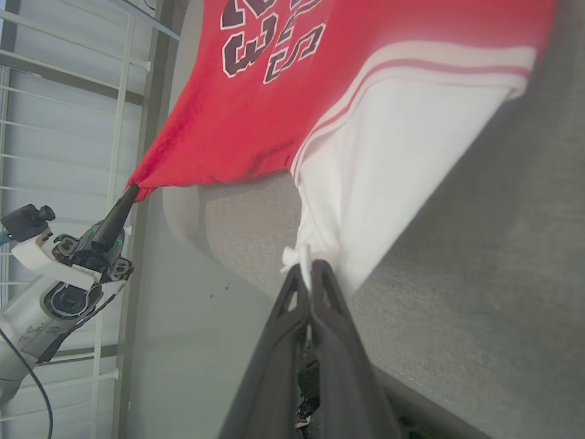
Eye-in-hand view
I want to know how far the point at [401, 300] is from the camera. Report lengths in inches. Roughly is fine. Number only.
6
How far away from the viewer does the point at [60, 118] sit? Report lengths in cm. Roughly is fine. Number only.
167
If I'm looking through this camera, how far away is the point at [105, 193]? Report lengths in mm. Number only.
1853
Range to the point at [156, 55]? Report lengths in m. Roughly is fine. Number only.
1.77
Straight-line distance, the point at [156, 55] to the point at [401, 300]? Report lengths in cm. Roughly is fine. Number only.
206
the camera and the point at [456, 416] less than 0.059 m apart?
No.
